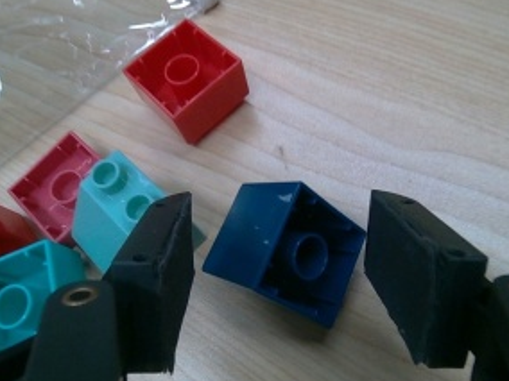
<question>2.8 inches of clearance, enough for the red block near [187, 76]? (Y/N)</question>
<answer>Y</answer>
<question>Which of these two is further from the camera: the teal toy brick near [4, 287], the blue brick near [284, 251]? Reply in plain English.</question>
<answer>Between the teal toy brick near [4, 287] and the blue brick near [284, 251], the more distant from the lens is the teal toy brick.</answer>
